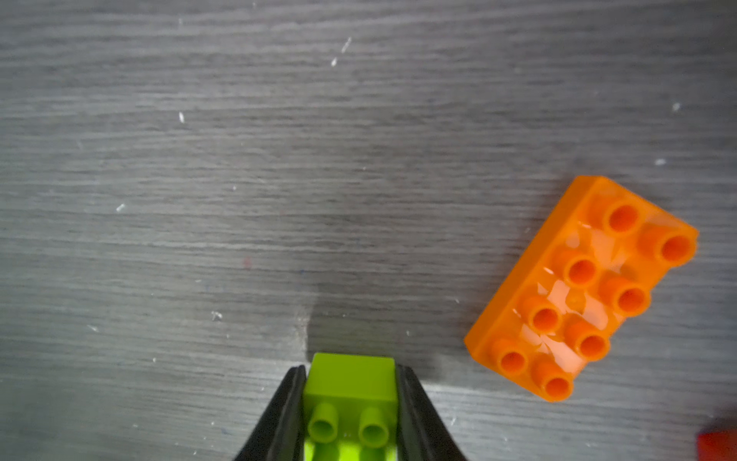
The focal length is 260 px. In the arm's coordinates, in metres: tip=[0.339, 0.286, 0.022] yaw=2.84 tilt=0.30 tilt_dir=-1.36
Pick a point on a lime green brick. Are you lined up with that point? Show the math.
Lime green brick: pixel (350, 383)
Going straight down, the gripper lands at: (360, 379)
Error right in the picture: about -0.001 m
Error up in the picture: about 0.008 m
Picture right, in the arm's axes = (cos(yaw), sin(yaw)) = (cos(2.84), sin(2.84)) = (-0.955, 0.297)
Picture up, in the arm's axes = (-sin(yaw), cos(yaw)) = (-0.297, -0.955)
Move = error right * picture right + error up * picture up = -0.001 * (-0.955, 0.297) + 0.008 * (-0.297, -0.955) = (-0.001, -0.008) m
Target = tip + move = (0.339, 0.286) + (-0.001, -0.008) = (0.338, 0.278) m
Length of the move = sqrt((-0.001)^2 + (-0.008)^2) = 0.008 m
Lined up (within 0.02 m)? 0.008 < 0.02, so yes
